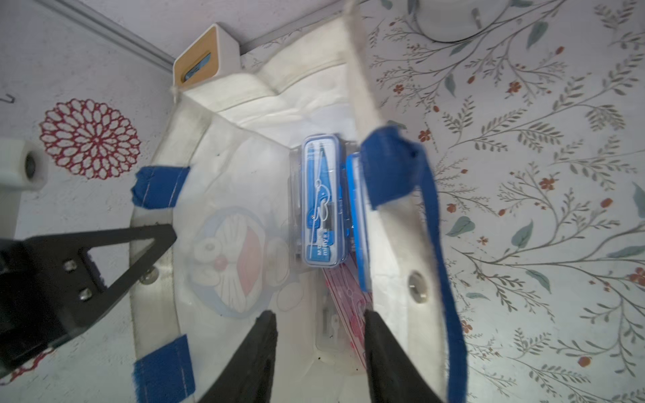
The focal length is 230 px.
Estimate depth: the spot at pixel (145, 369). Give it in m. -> About 0.163 m.
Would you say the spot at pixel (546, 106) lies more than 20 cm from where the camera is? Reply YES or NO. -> YES
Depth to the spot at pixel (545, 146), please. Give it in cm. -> The spot at pixel (545, 146) sits about 25.8 cm away.
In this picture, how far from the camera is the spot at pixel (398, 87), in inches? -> About 13.7 in.
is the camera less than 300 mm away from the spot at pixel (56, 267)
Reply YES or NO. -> YES
